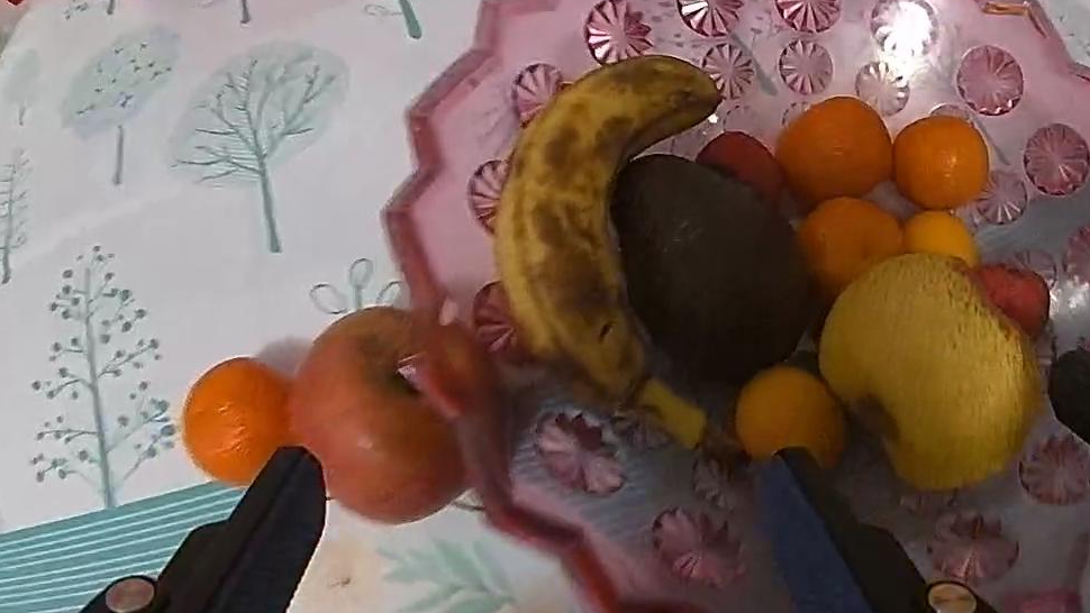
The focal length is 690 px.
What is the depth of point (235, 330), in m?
0.263
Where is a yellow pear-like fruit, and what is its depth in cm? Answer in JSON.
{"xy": [932, 383], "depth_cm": 15.7}
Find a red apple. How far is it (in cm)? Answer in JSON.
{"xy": [370, 417], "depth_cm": 18.6}
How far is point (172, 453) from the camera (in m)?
0.242
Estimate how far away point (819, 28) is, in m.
0.256
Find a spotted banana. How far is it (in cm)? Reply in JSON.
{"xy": [561, 214], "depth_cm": 19.4}
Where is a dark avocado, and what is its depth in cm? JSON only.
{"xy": [707, 271], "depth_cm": 19.8}
